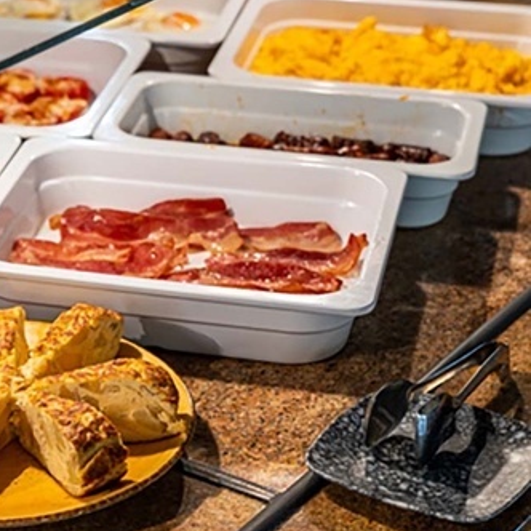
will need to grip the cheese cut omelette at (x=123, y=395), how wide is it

0.05 m

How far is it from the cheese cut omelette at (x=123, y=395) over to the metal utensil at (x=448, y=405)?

0.22 m

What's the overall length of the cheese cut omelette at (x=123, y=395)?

0.10 m

